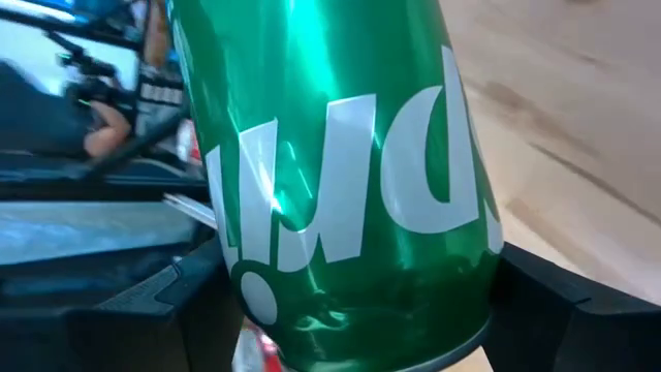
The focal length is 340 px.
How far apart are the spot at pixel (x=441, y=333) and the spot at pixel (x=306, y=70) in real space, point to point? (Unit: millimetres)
approximately 55 millimeters

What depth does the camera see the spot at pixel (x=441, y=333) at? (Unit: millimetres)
approximately 64 millimeters

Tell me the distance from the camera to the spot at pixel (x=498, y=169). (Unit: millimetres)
approximately 236 millimeters

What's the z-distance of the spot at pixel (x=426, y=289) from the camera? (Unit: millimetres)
approximately 62 millimeters

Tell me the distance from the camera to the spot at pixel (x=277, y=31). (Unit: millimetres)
approximately 61 millimeters

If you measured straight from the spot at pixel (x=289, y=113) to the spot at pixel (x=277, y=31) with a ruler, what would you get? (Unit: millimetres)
approximately 15 millimeters

